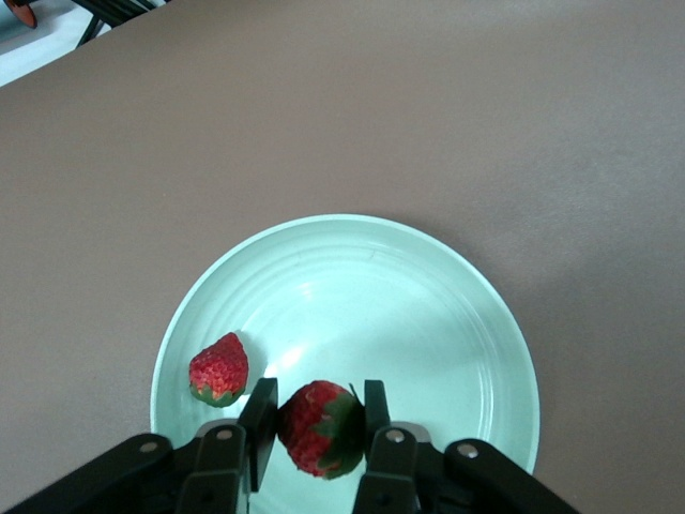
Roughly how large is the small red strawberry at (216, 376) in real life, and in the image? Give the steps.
Real span ≈ 3.3 cm
Opposite edges: (192, 393), (246, 357)
Span in the image = sqrt((246 - 192)^2 + (393 - 357)^2) = 65 px
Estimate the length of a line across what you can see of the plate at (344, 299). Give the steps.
Real span ≈ 18.4 cm
Opposite edges: (170, 323), (527, 349)
Span in the image = sqrt((527 - 170)^2 + (349 - 323)^2) = 358 px
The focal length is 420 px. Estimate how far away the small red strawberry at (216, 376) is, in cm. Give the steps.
Depth = focal length * real span / span in the image = 420 * 3.3 / 65 = 21.3 cm
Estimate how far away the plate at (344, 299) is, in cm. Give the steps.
Depth = focal length * real span / span in the image = 420 * 18.4 / 358 = 21.6 cm
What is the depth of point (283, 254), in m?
0.232
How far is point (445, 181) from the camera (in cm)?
24.3
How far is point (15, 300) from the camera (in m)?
0.258
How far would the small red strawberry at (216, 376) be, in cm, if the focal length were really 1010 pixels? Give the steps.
Depth = focal length * real span / span in the image = 1010 * 3.3 / 65 = 51.3 cm
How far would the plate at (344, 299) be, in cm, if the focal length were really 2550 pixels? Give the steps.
Depth = focal length * real span / span in the image = 2550 * 18.4 / 358 = 131.1 cm
